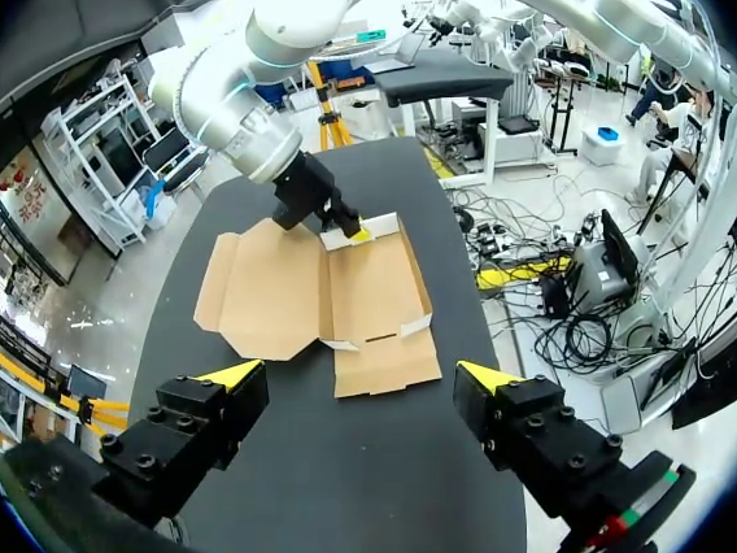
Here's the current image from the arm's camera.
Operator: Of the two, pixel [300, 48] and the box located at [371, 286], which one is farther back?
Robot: The box located at [371, 286]
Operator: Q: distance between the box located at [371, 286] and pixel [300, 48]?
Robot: 35.2 centimeters
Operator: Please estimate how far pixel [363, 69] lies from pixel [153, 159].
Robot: 354.0 centimeters
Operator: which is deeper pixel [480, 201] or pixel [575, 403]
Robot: Pixel [480, 201]
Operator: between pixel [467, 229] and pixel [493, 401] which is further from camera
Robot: Pixel [467, 229]
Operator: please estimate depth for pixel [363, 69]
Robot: 338.9 centimeters
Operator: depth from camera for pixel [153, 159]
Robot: 123.7 centimeters
